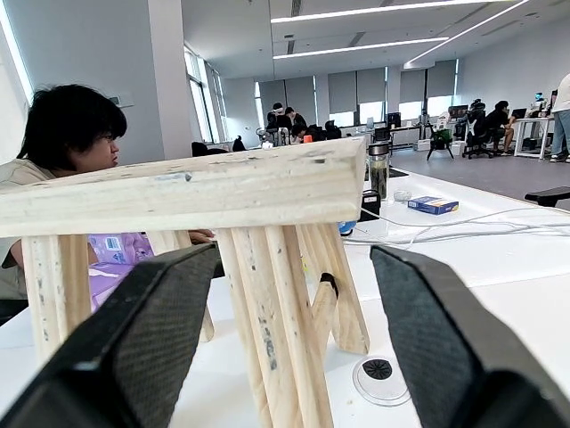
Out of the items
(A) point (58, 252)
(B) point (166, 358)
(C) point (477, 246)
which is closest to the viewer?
(B) point (166, 358)

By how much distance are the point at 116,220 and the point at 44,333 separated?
0.107m

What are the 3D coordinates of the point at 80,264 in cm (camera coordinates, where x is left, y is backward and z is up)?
(13.7, -17.6, -2.1)

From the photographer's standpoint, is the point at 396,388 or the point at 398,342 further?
the point at 396,388

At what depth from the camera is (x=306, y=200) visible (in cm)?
10.6

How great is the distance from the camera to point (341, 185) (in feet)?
0.333

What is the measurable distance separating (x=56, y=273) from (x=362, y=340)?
27.5 centimetres

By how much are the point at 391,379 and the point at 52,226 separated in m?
0.307

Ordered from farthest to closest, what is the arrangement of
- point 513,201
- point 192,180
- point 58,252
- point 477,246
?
point 513,201, point 477,246, point 58,252, point 192,180

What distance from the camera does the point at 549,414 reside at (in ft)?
0.137

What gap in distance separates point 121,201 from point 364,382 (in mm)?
270

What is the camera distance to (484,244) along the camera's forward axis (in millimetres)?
534

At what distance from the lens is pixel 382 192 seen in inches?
35.17

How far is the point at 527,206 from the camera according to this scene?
70.2 centimetres

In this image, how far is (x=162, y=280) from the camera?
0.065 meters

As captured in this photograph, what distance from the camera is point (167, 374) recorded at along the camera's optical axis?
0.218ft

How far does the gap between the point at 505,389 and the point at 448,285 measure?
0.074 feet

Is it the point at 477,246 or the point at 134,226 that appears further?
the point at 477,246

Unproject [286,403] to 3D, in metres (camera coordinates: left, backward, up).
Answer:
(0.002, -0.149, -0.094)

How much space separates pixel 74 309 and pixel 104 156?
0.852m

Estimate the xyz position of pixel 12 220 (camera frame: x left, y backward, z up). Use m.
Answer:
(0.163, -0.157, 0.007)

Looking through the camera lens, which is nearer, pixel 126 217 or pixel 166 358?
pixel 166 358

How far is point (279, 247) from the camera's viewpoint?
129mm
